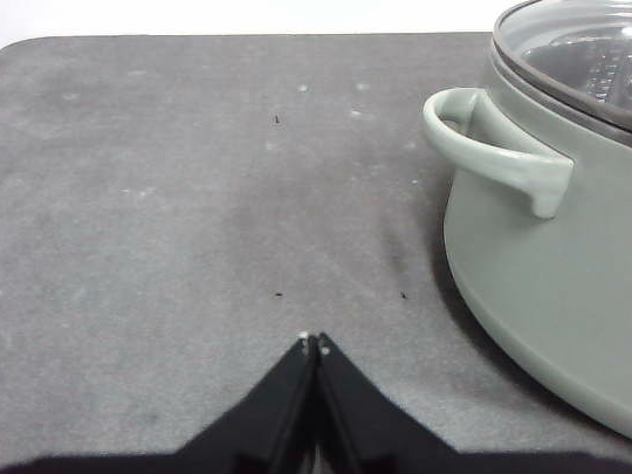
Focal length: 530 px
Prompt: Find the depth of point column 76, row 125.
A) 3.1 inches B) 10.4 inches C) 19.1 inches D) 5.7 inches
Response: C

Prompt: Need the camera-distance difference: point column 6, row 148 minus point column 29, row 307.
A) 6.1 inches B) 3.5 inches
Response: A

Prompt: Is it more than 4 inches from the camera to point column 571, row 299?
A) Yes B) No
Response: A

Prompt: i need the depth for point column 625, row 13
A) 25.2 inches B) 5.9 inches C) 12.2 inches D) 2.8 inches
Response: C

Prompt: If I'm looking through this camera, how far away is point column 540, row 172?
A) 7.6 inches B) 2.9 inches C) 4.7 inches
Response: A

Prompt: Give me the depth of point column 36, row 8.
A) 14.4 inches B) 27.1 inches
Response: B

